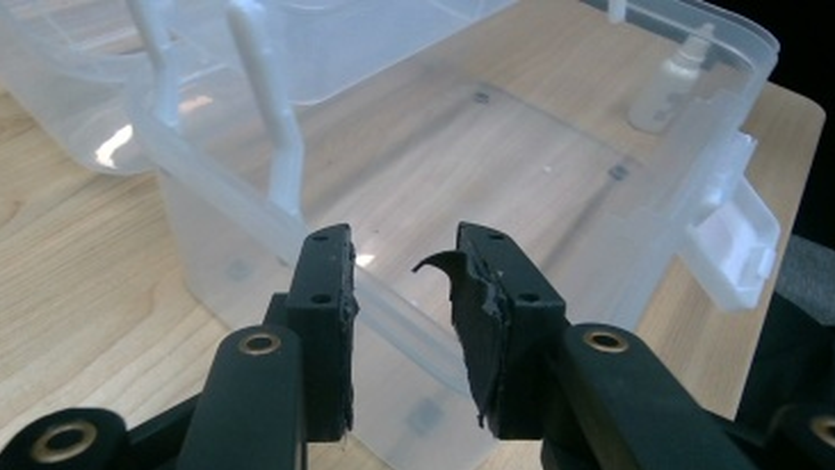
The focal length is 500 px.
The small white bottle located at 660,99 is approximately 29 mm in width.
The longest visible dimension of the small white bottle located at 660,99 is 88 mm.
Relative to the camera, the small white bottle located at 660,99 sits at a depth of 386 mm.
